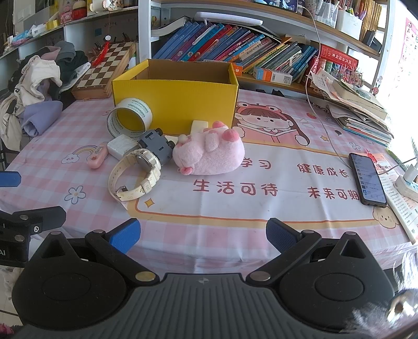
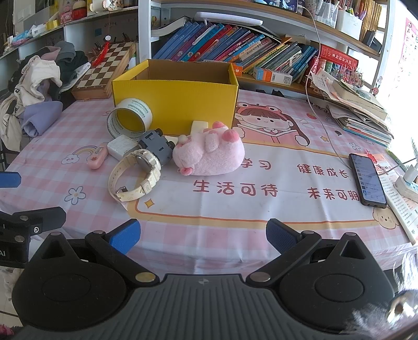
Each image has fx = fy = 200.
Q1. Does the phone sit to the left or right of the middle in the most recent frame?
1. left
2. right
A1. 2

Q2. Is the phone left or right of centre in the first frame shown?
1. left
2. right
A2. 2

